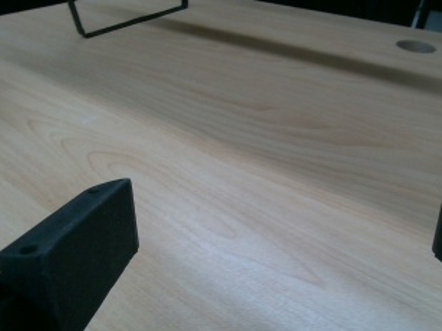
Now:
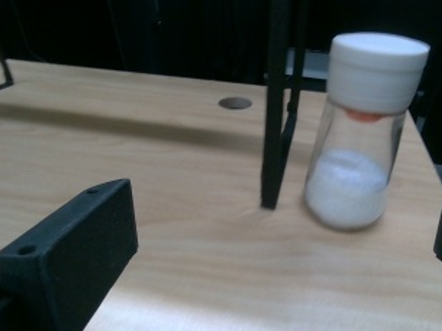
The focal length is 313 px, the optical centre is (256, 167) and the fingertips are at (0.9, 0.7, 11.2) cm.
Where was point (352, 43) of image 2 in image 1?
out of view
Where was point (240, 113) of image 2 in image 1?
[426, 57]
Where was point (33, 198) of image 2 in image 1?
[234, 102]
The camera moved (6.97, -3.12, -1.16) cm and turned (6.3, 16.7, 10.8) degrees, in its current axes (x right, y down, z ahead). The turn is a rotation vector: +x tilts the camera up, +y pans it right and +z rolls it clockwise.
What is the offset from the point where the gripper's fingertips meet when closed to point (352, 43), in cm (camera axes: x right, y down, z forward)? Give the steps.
Match in image 1: out of view, so can't triangulate
Depth ≈ 17.3 cm
Right of the camera = (x - centre x) · depth / focal length = (352 - 256) · 17.3 / 313 = 5.3 cm
Down from the camera = (y - centre y) · depth / focal length = (43 - 167) · 17.3 / 313 = -6.9 cm
From the fingertips = (right, down, depth) - fingertips = (5.3, -6.9, 17.3) - (0.9, 0.7, 11.2) = (4.4, -7.6, 6.1) cm
Would the fingertips close on that exact spot? no
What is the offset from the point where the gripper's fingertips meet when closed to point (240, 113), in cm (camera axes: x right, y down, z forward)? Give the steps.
Match in image 1: (426, 57)
Lens distortion: small
Without the rotation = (426, 57) rotated by (-6.3, -16.7, -10.8) degrees = (301, 85)
Disparity in x = 301 - 240 = 61 px
Pixels from centre = 301 - 256 = 45 px
Depth = (focal length · move right - pixels from centre · move ahead) / disparity = (313 · 6.97 - 45 · (-1.16)) / 61 = (2181.61 - (-52.2)) / 61 = 2233.81 / 61 = 36.6 cm
Right of the camera = (x - centre x) · depth / focal length = (240 - 256) · 36.6 / 313 = -1.9 cm
Down from the camera = (y - centre y) · depth / focal length = (113 - 167) · 36.6 / 313 = -6.3 cm
From the fingertips = (right, down, depth) - fingertips = (-1.9, -6.3, 36.6) - (0.9, 0.7, 11.2) = (-2.8, -7.0, 25.4) cm
Would the fingertips close on that exact spot? no
